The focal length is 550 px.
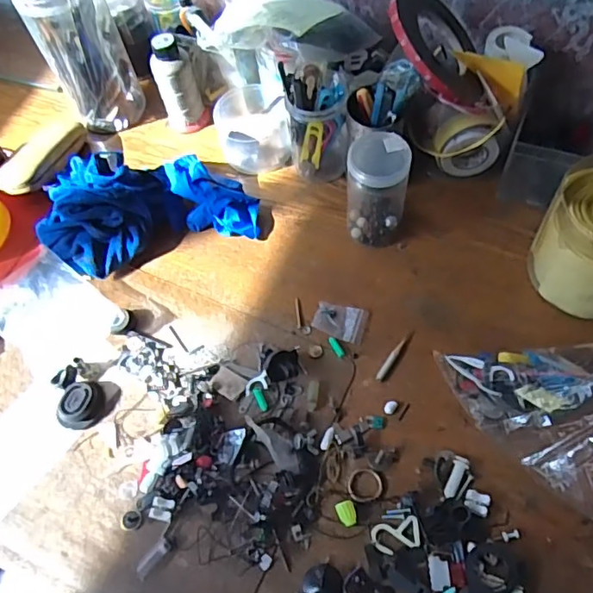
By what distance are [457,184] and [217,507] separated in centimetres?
47.1

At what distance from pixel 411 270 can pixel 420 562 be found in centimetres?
30.0

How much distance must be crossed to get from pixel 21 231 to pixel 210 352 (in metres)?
0.304

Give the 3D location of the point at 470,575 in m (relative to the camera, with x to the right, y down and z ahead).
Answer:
(0.145, 0.233, 0.458)

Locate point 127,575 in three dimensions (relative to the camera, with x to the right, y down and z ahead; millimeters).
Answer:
(-147, 242, 475)

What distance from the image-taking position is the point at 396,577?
0.465 meters

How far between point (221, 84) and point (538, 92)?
0.417 metres

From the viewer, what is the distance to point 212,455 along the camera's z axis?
0.521 metres

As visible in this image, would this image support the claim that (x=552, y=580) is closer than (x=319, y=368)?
Yes

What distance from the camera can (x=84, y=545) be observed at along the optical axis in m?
0.494

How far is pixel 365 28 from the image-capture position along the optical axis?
626 millimetres

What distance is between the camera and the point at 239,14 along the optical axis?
0.666 metres

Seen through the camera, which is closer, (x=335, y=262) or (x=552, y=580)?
(x=552, y=580)

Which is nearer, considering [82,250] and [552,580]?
[552,580]

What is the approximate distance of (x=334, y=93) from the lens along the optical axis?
62.8 cm

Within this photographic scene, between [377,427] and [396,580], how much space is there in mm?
134

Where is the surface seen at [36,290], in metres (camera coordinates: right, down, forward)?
(-0.292, -0.007, 0.616)

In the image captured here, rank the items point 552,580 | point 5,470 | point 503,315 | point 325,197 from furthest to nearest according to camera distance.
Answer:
1. point 325,197
2. point 503,315
3. point 5,470
4. point 552,580

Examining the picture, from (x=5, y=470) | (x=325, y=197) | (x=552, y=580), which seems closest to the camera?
(x=552, y=580)

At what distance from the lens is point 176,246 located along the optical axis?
668 millimetres

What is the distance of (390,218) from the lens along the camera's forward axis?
0.628 meters

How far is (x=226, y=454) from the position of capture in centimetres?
52.3

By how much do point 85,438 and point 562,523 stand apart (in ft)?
1.477
